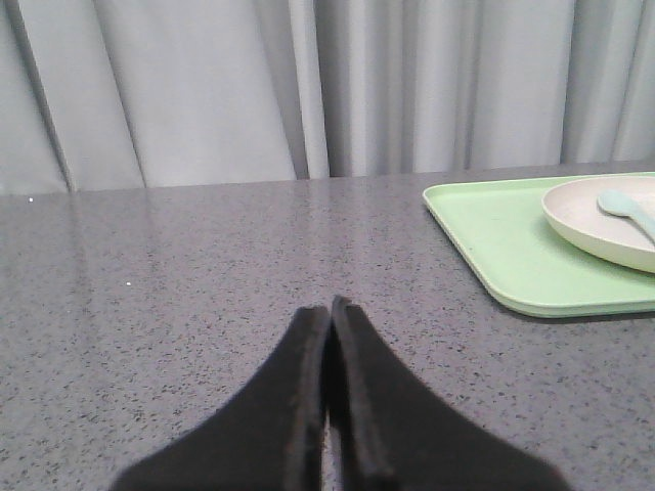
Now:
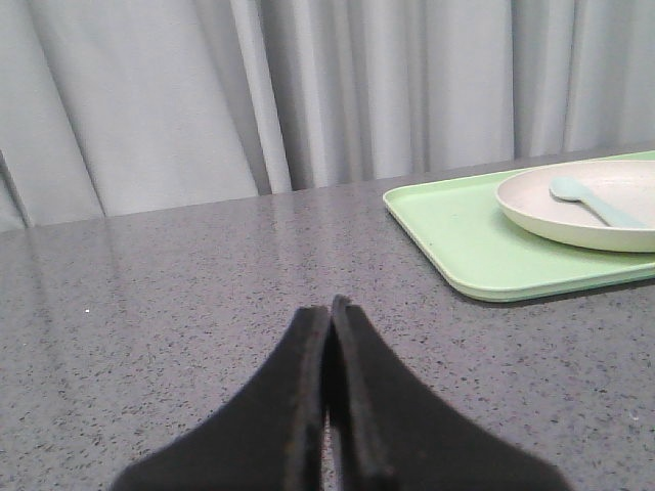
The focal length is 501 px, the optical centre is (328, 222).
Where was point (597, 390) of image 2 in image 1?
[638, 419]
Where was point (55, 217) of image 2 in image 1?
[98, 184]
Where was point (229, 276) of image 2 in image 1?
[266, 262]
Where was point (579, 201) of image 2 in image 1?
[628, 217]
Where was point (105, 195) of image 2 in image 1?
[147, 167]
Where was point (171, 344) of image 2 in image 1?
[209, 326]
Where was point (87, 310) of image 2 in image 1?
[128, 283]
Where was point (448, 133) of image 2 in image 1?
[494, 132]
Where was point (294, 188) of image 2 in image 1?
[331, 175]
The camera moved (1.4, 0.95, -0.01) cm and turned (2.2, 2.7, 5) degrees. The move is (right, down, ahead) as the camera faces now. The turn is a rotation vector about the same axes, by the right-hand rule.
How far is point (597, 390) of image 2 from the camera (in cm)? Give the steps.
Match in image 1: (638, 419)
Lens distortion: small
Without the rotation = (638, 419) rotated by (-2.2, -2.7, -5) degrees = (627, 409)
Shift in x = 627 − 597 = 30 px
Pixels from centre = 627 − 328 = 299 px
Depth = (focal length × move right − pixels from centre × move ahead) / shift = (501 × 1.4 − 299 × (-0.01)) / 30 = (701.4 − (-2.99)) / 30 = 704.39 / 30 = 23.5 cm
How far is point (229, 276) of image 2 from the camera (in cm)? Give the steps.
Match in image 1: (266, 262)
Lens distortion: small
Without the rotation = (266, 262) rotated by (-2.2, -2.7, -5) degrees = (246, 288)
Shift in x = 246 − 229 = 17 px
Pixels from centre = 246 − 328 = -82 px
Depth = (focal length × move right − pixels from centre × move ahead) / shift = (501 × 1.4 − (-82) × (-0.01)) / 17 = (701.4 − 0.82) / 17 = 700.58 / 17 = 41.2 cm
